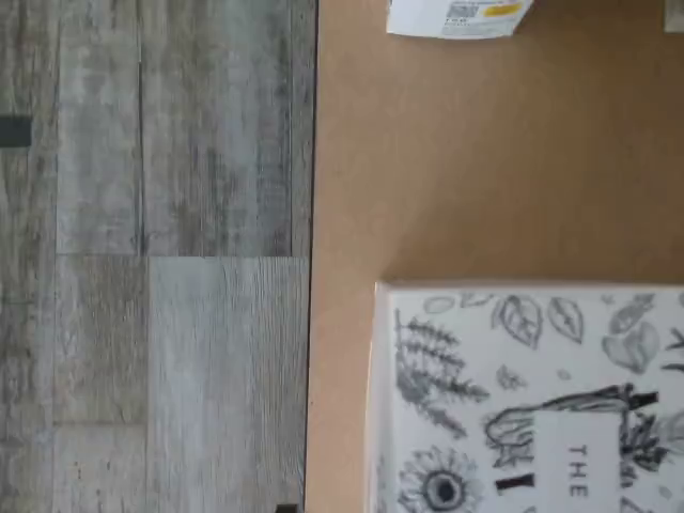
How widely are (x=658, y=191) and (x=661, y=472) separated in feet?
0.716

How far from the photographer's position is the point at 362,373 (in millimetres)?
297

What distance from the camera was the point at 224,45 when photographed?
374 millimetres

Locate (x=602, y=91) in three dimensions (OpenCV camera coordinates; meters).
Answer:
(0.115, -0.081, 0.298)

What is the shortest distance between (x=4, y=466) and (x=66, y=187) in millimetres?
163

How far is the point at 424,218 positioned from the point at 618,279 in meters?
0.093

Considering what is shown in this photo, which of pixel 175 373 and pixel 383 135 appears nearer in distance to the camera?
pixel 383 135

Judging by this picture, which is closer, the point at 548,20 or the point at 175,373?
the point at 548,20

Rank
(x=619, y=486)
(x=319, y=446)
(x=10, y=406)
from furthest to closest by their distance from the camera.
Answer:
(x=10, y=406)
(x=319, y=446)
(x=619, y=486)

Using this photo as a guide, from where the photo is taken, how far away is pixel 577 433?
0.111m

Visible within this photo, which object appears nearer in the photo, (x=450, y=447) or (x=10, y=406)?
(x=450, y=447)

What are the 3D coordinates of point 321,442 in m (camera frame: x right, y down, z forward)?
(-0.014, 0.080, 0.297)

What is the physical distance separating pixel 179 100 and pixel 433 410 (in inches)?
12.13

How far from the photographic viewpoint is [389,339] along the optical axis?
0.118m

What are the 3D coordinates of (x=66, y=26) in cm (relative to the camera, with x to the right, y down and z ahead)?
(-16.4, -14.0, 37.4)

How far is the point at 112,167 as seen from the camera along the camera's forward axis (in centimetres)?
37.3

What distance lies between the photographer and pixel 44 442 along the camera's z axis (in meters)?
0.370

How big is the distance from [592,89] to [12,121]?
1.034 ft

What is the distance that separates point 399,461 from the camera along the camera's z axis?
0.115 meters

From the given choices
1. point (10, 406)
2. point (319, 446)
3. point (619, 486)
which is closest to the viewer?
point (619, 486)

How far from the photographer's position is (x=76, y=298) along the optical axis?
371 mm

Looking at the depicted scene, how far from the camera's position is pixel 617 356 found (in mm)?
112

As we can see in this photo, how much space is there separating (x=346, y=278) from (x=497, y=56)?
4.86 inches
